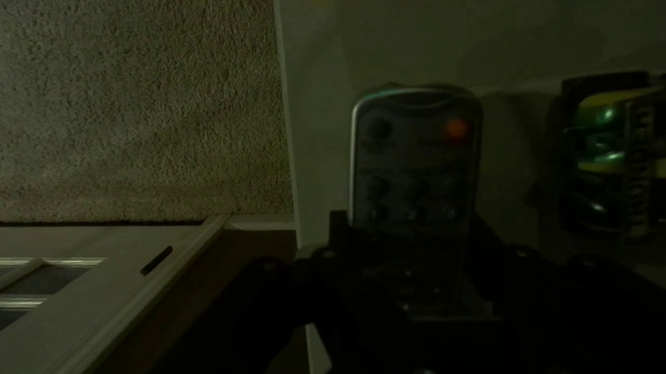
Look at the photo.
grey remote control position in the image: x=415, y=160
